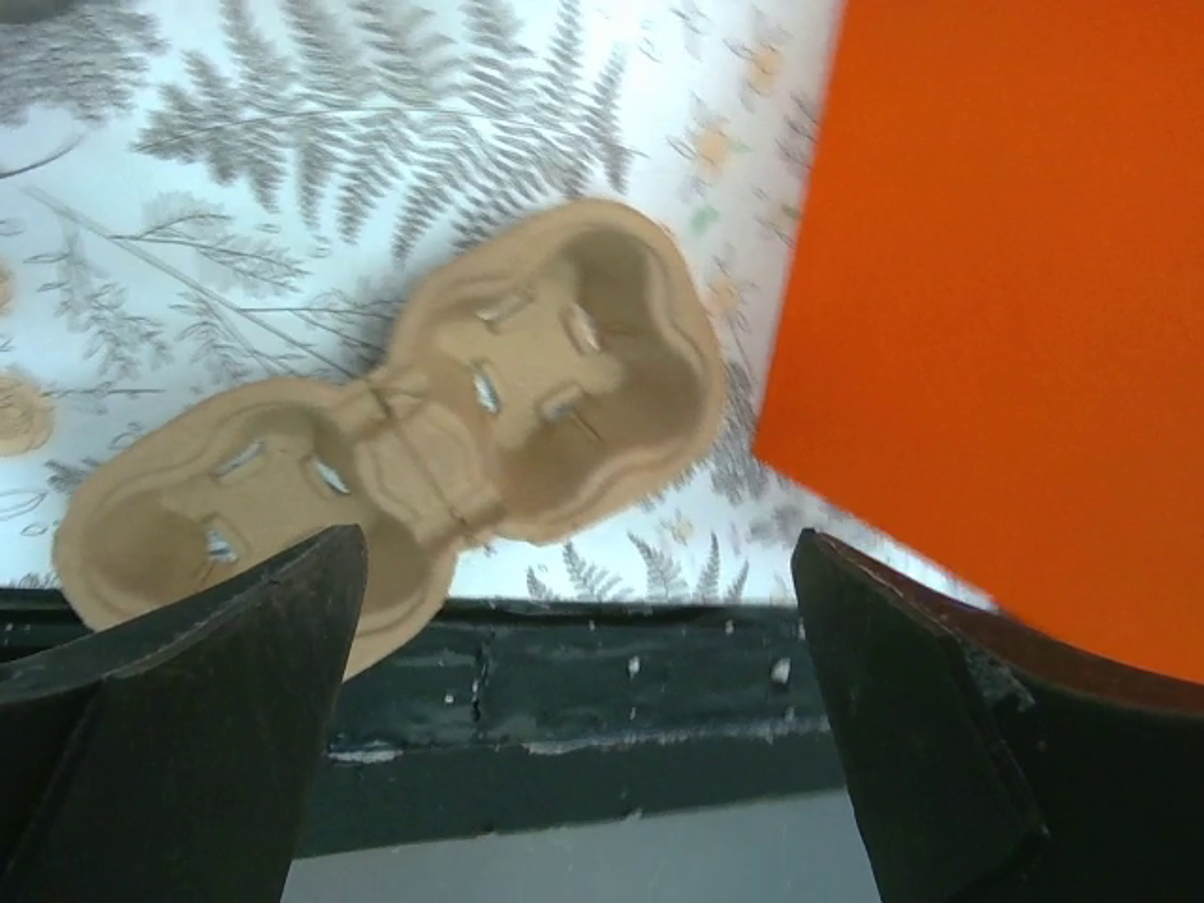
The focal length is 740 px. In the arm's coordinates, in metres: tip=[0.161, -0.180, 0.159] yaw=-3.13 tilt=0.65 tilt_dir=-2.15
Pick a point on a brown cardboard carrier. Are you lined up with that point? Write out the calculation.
Brown cardboard carrier: at (546, 390)
Spot straight below the gripper: (458, 412)
Gap right in the picture ≈ 0.043 m
Gap up in the picture ≈ -0.005 m (as if seen from straight overhead; perspective puts the point's pixel above the landing spot)
Picture right, in the arm's axes = (cos(yaw), sin(yaw)) = (cos(-3.13), sin(-3.13)) = (-1.000, -0.012)
Picture up, in the arm's axes = (-sin(yaw), cos(yaw)) = (0.012, -1.000)
Move = gap right · picture right + gap up · picture up = 0.043 · (-1.000, -0.012) + (-0.005) · (0.012, -1.000) = (-0.043, 0.004) m
New position = tip + move = (0.161, -0.180) + (-0.043, 0.004) = (0.118, -0.176) m
Distance to move = √((-0.043)² + 0.004²) = 0.043 m
Lined up (within 0.02 m)? 0.043 ≥ 0.02, so no
